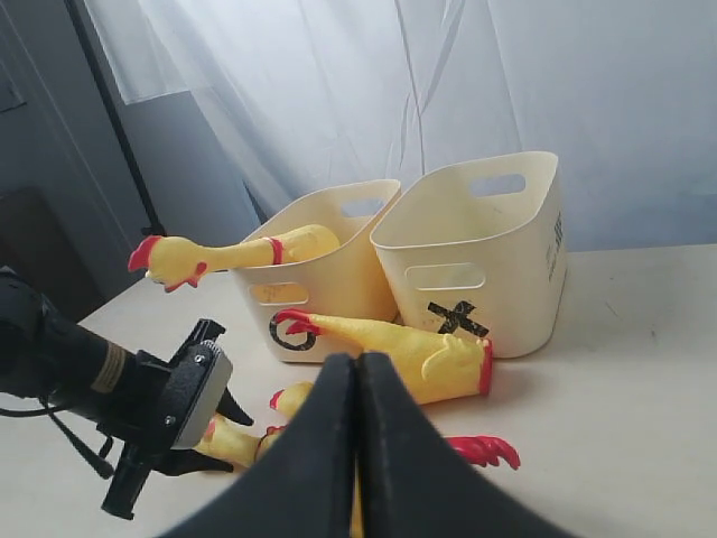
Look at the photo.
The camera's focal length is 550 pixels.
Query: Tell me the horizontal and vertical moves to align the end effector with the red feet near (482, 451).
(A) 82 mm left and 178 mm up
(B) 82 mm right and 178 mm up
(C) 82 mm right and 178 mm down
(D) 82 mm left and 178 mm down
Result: (C)
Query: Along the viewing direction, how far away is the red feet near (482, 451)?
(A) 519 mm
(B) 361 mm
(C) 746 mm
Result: (B)
